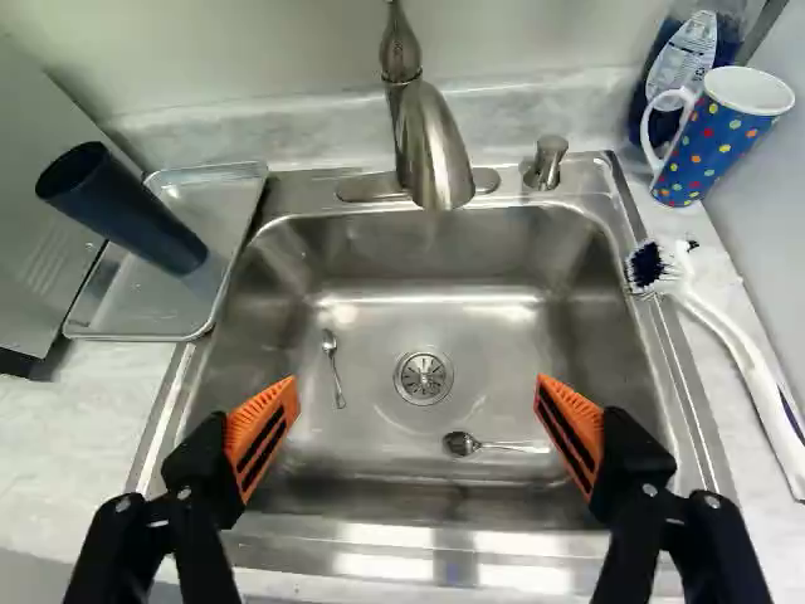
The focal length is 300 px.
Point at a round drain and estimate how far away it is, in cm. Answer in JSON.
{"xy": [423, 376], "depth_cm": 57.1}
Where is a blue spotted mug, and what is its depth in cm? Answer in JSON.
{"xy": [742, 100], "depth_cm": 29.3}
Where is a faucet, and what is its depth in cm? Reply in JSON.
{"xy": [434, 173], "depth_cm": 22.9}
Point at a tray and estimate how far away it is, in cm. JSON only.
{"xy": [130, 301], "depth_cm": 44.2}
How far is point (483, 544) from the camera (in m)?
0.28
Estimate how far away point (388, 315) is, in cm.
62.4
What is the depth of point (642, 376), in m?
0.33
